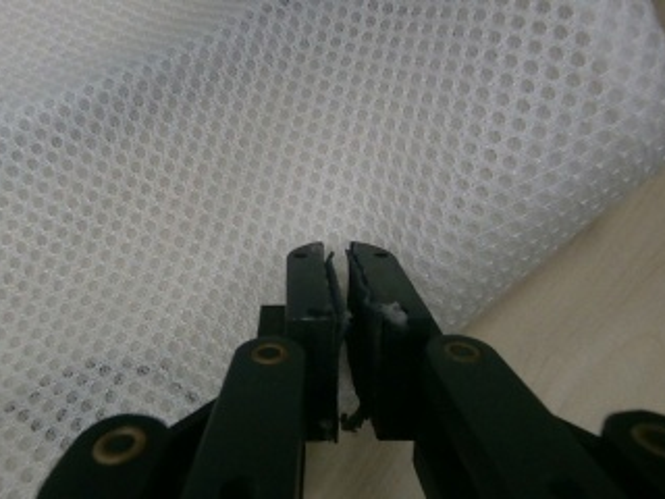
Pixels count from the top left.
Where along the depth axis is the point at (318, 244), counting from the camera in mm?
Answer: Approximately 97 millimetres.
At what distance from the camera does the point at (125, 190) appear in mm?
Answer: About 102 millimetres.
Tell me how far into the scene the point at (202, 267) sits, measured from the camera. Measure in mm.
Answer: Estimated at 100 millimetres.
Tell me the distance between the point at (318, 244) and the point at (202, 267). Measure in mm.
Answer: I get 27 millimetres.
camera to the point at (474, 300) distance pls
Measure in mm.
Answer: It's roughly 109 millimetres from the lens.
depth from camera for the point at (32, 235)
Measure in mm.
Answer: It's about 96 millimetres away.
